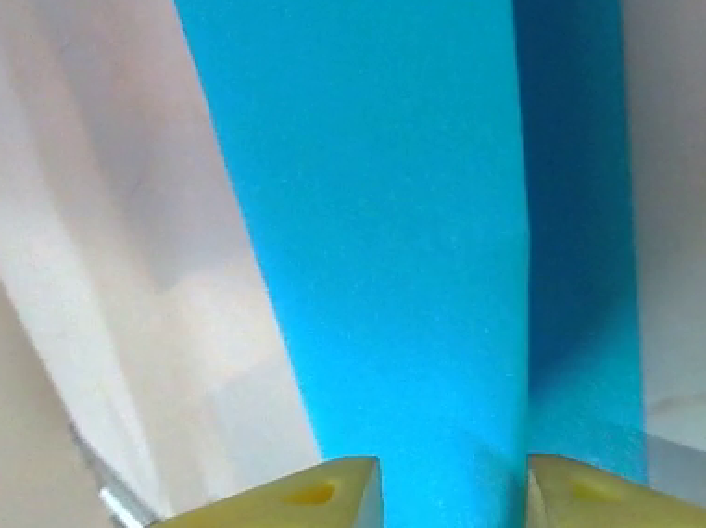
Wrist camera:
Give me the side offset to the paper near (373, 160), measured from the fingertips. Left 0.5 in.
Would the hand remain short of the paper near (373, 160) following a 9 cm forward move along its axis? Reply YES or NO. NO.
